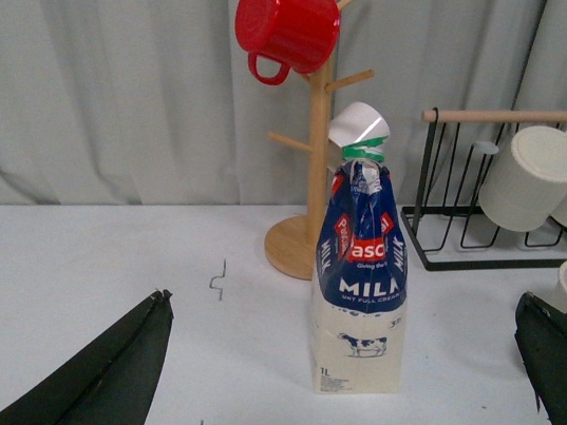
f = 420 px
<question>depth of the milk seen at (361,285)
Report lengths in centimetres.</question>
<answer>Depth: 29.1 centimetres.</answer>
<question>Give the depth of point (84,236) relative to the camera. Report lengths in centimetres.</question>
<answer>Close to 57.0 centimetres.</answer>
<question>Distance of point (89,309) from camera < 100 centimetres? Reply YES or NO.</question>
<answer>YES</answer>
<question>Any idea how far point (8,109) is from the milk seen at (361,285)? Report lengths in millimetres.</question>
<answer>About 500 millimetres apart.</answer>
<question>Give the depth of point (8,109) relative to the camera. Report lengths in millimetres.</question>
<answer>About 534 millimetres from the camera.</answer>
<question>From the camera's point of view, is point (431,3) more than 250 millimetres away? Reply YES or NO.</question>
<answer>YES</answer>
